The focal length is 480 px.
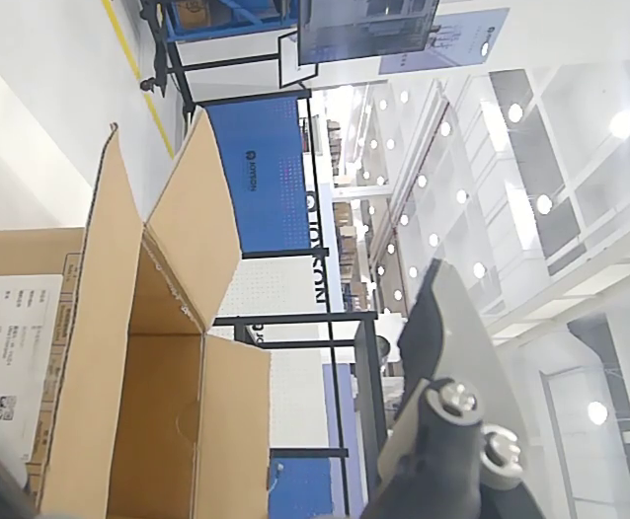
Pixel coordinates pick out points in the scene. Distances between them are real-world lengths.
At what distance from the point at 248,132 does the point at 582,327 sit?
4164 mm

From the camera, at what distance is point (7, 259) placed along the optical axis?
0.318 m

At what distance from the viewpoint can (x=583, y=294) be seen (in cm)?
547.4

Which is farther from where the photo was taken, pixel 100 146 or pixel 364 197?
pixel 364 197

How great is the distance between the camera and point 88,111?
6.550 ft

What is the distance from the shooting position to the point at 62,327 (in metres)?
0.298

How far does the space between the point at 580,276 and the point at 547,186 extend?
1.037 metres

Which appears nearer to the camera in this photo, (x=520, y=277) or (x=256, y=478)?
(x=256, y=478)

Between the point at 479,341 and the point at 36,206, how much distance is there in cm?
47.0

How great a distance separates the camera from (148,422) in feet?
1.801

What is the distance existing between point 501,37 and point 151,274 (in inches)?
156.55

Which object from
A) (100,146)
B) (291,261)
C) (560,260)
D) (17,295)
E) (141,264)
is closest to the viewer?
(17,295)

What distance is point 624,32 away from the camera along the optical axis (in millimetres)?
3747

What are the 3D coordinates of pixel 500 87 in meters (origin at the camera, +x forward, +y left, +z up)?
(5.442, -1.926, 1.820)

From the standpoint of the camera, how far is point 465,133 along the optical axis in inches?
235.96

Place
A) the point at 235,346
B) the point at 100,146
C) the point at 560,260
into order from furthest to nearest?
the point at 560,260 > the point at 100,146 > the point at 235,346

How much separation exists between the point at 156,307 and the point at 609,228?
5368 mm

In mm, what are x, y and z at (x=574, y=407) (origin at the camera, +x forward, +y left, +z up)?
(5441, -2595, -1495)

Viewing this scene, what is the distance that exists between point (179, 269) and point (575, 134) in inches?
216.52

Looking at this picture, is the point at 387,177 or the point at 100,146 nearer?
the point at 100,146

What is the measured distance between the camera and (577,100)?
16.609 ft

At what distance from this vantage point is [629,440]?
17.333 ft

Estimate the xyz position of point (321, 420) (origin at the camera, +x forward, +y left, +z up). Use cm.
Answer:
(320.9, -4.0, -105.7)
